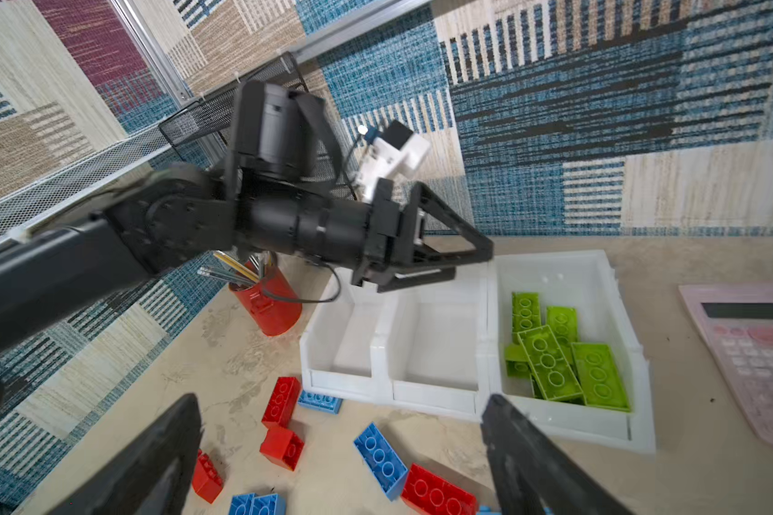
**I'm about to grab the red lego at (x=281, y=445). How wide is it?
a: 85 mm b: 48 mm**
b

